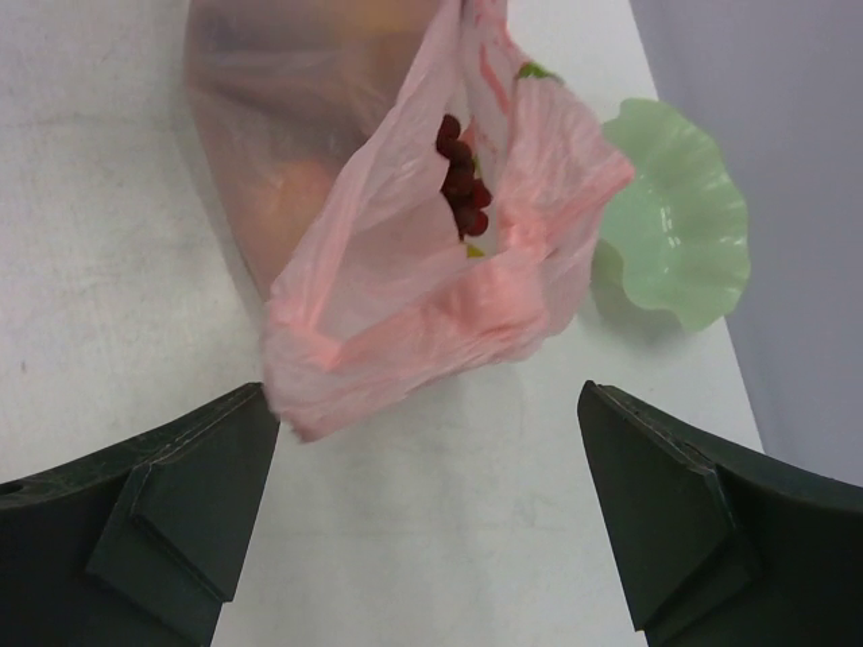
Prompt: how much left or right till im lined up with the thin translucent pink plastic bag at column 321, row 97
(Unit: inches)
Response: left 2.3

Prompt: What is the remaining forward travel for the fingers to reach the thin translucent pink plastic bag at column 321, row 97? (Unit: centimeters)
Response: 20.7

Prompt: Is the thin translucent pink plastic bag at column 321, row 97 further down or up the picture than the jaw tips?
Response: up

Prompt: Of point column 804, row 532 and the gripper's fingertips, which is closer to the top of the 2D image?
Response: the gripper's fingertips

